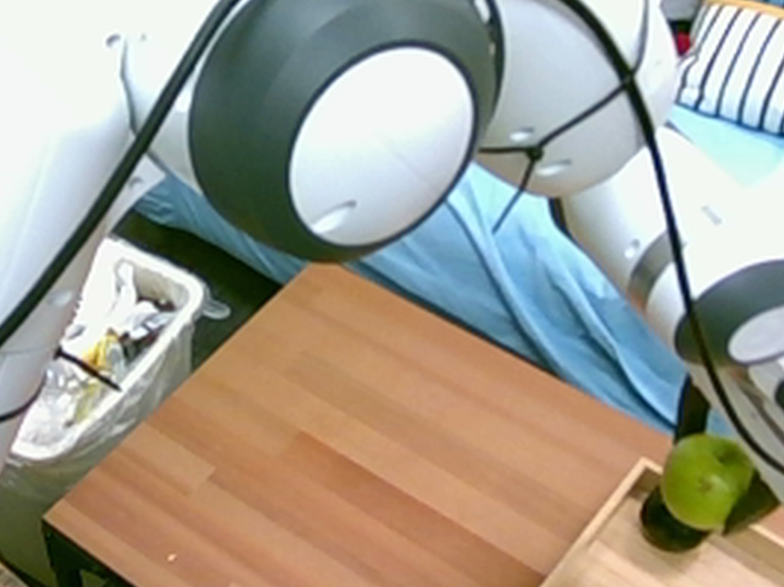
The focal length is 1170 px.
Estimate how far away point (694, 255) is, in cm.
66.8
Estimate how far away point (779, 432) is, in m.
0.790
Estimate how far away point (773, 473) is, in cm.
80.0
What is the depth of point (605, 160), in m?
0.516
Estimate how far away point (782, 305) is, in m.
0.652
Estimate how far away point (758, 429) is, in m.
0.809
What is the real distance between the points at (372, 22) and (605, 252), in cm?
40.7
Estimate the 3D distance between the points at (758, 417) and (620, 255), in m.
0.193
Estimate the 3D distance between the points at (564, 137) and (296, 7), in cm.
17.3
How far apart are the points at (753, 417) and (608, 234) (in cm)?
20.3
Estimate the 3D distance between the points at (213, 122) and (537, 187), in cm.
21.2
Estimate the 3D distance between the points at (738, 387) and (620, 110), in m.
0.410
